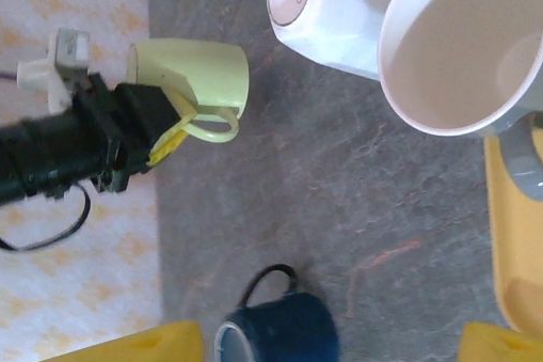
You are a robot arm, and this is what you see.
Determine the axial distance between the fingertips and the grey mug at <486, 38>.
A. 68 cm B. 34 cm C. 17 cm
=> C
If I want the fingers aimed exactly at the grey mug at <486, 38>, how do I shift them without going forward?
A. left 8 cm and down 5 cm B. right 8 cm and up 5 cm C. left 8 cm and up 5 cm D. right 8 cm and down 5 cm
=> B
